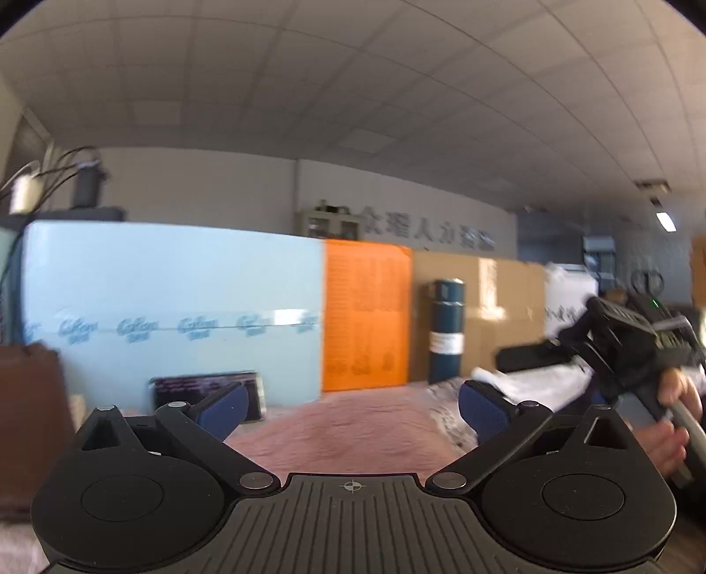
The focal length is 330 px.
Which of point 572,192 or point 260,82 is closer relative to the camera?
point 260,82

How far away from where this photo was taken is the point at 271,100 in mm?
2620

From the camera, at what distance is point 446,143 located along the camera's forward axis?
3.489m

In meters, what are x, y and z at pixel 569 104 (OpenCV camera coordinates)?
(1.965, -1.819, 2.108)

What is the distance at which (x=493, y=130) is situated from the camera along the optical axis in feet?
9.787

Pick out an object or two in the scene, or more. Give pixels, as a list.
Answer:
- pink sweater (349, 435)

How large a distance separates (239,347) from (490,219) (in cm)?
624.5

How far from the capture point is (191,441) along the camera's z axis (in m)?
0.071

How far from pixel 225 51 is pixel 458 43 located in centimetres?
170.1

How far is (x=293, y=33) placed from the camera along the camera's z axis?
1676 millimetres

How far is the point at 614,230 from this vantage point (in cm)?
473.4

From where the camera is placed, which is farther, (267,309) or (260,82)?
(260,82)

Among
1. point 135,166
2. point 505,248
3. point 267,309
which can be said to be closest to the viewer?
point 267,309

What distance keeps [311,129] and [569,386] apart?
3610 mm

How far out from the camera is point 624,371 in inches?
7.01

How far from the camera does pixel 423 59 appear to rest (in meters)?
1.958

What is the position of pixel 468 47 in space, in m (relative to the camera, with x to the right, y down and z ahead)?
(0.817, -1.835, 1.726)

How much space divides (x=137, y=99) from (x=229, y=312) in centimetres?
318.9
